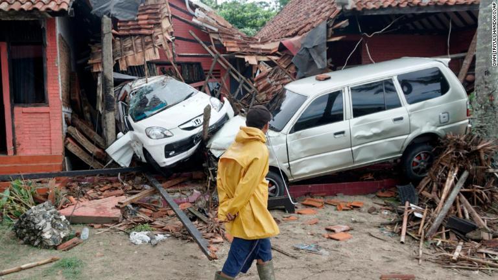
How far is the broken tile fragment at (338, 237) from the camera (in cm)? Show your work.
Edges: (325, 236), (352, 236)
Actual span ≈ 36.8 cm
Apparent span = 352 − 325 = 27 px
Focal length ≈ 420 px
Depth = focal length × actual span ÷ apparent span = 420 × 36.8 ÷ 27 = 572.4 cm
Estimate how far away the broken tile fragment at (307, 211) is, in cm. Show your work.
Edges: (295, 211), (316, 211)
Actual span ≈ 34.4 cm
Apparent span = 316 − 295 = 21 px
Depth = focal length × actual span ÷ apparent span = 420 × 34.4 ÷ 21 = 688.0 cm
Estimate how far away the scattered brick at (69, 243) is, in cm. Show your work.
Edges: (57, 250), (80, 238)
Actual span ≈ 34.8 cm
Apparent span = √((80 − 57)² + (250 − 238)²) = 26 px
Depth = focal length × actual span ÷ apparent span = 420 × 34.8 ÷ 26 = 562.2 cm
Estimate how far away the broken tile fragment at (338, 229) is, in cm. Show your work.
Edges: (326, 230), (350, 226)
Actual span ≈ 35.9 cm
Apparent span = √((350 − 326)² + (230 − 226)²) = 24 px
Depth = focal length × actual span ÷ apparent span = 420 × 35.9 ÷ 24 = 628.2 cm
